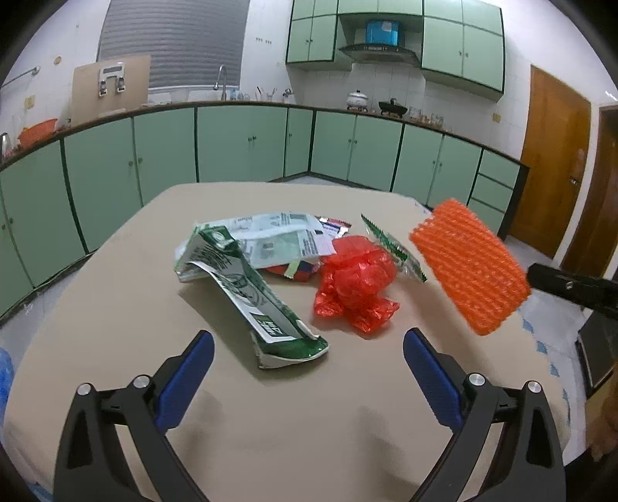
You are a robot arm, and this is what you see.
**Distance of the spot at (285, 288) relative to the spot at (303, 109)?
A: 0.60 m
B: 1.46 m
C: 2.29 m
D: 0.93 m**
C

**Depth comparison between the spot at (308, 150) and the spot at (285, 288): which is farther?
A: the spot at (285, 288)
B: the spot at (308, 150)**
B

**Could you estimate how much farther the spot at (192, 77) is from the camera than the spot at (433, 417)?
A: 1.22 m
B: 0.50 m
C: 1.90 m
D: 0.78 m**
A

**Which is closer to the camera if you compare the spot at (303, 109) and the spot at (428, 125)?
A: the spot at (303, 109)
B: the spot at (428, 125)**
B

